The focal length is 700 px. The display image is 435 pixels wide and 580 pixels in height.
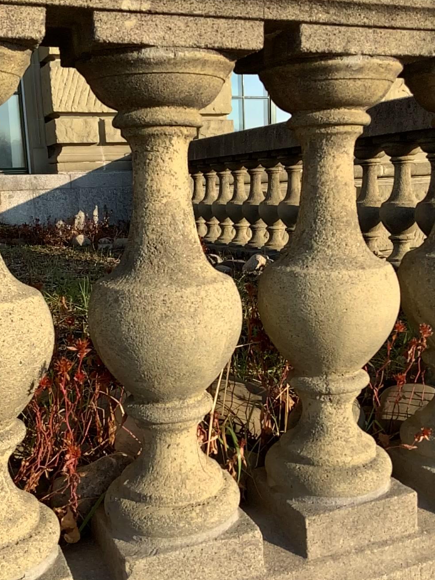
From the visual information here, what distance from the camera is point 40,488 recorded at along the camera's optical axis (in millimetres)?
1081

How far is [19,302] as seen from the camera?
31.2 inches

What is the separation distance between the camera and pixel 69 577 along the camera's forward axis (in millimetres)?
865

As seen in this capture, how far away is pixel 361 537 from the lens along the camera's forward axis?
100 centimetres

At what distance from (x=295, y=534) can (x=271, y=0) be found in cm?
72

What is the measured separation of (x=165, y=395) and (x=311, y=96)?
434 millimetres

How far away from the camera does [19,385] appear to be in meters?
0.81

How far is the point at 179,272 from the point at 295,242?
0.21m

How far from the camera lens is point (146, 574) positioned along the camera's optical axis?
0.88 meters

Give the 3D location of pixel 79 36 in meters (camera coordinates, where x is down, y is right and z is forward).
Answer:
(-0.28, -0.15, 0.79)

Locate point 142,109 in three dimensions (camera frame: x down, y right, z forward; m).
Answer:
(-0.21, -0.09, 0.84)

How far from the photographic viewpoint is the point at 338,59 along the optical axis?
0.90 meters

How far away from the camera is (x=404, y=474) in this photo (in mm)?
1138

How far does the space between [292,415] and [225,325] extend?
272 millimetres

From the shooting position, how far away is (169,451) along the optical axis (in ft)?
3.07

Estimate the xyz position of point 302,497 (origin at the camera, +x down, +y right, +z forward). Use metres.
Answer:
(0.30, 0.12, 1.00)

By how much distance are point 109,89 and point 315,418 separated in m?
0.54

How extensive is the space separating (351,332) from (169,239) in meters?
0.29
